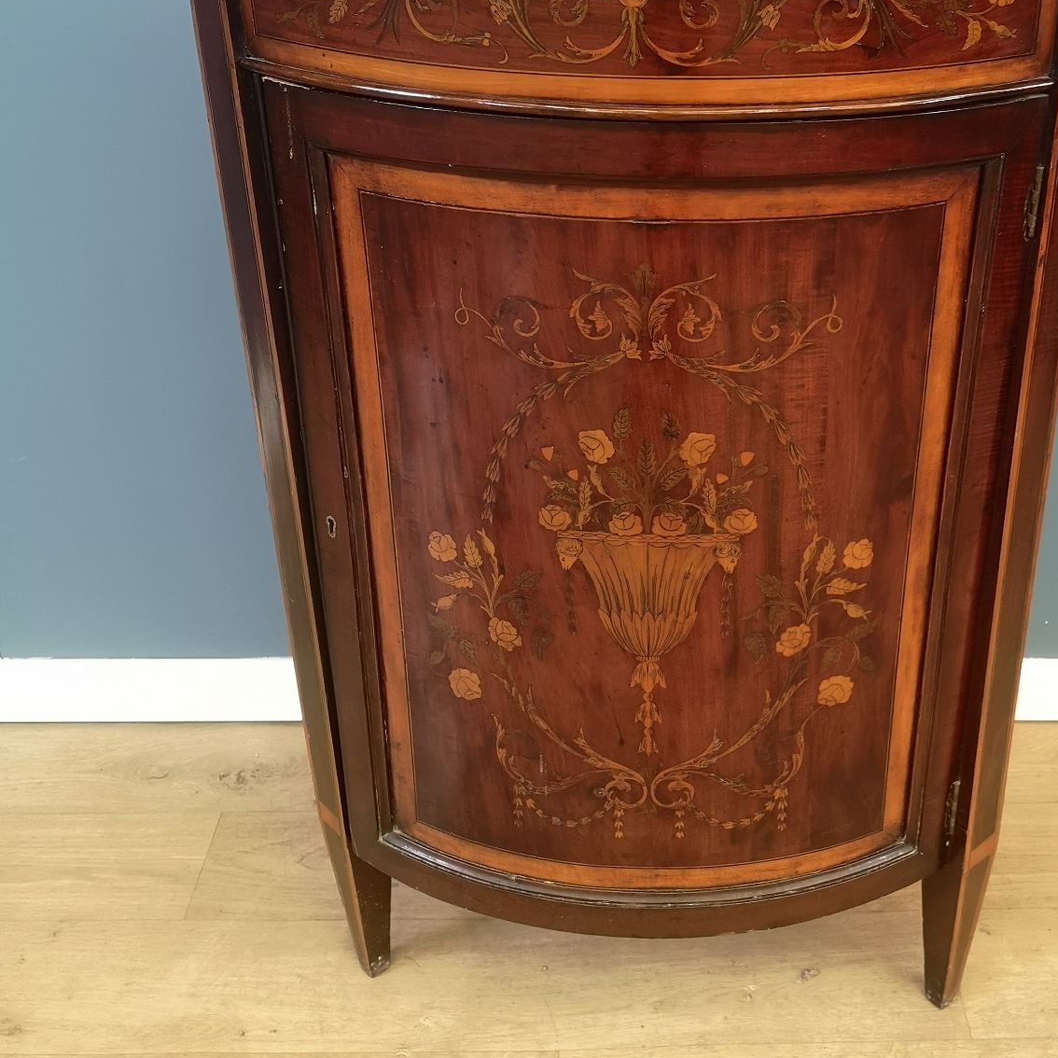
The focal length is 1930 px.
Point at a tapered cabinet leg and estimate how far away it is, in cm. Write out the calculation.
Position in the image: (953, 919)
Endpoints: (934, 1001), (982, 843)
Size in the image = √((982 - 934)² + (1001 - 843)²) = 165 px
Actual size ≈ 14.3 cm
Distance from the camera = focal length × actual size / size in the image = 1930 × 14.3 / 165 = 167.3 cm
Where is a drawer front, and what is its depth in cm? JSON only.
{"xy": [656, 2], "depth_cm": 120.3}
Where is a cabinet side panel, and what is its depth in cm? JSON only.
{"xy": [1049, 341], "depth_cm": 140.4}
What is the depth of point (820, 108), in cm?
124.0
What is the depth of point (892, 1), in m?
1.22
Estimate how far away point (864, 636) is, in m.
1.46
